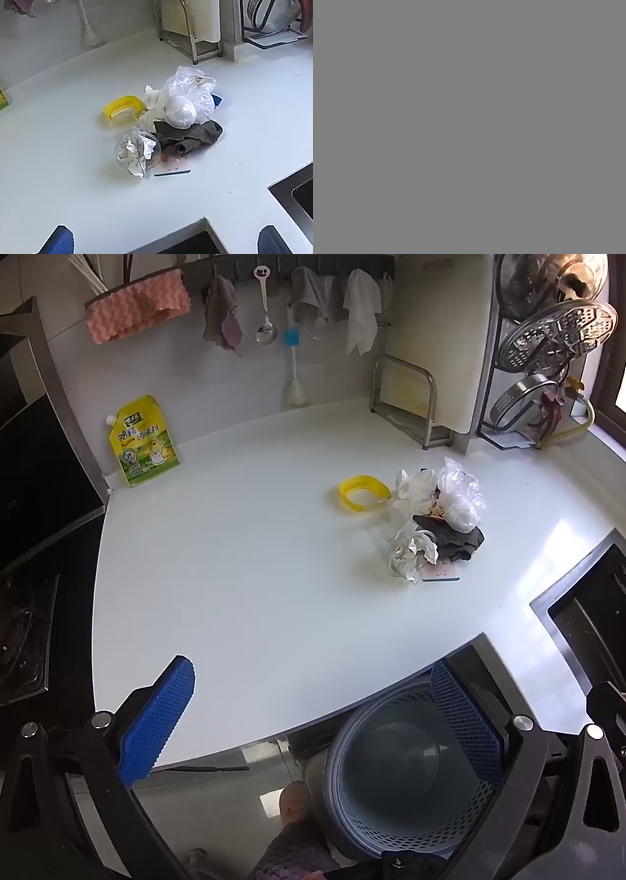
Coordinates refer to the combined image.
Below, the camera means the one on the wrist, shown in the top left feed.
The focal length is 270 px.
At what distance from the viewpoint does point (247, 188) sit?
1.117 ft

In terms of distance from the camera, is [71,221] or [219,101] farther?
[219,101]

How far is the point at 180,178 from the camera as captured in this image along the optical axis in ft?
1.234

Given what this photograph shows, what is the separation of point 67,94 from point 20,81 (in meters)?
0.189

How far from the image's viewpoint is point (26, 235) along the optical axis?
0.347m

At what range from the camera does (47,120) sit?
0.574 meters

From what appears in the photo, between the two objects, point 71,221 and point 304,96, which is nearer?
point 71,221

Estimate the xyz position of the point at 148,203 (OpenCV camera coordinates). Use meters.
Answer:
(-0.011, 0.103, 0.354)

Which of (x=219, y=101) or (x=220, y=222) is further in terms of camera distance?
(x=219, y=101)

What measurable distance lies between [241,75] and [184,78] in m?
0.196

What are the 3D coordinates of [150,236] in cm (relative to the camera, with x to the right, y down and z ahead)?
(-0.8, 13.6, 31.3)

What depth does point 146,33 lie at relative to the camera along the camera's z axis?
0.774m

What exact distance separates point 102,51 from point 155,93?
352 mm

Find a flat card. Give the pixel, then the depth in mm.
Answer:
[173, 169], 390 mm

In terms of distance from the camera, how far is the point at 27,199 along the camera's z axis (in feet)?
1.317

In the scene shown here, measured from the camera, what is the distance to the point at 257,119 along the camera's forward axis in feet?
1.448

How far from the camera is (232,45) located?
592mm

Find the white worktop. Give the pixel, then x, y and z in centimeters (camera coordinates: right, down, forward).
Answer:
[60, 182], at (-16.0, 8.8, 41.7)
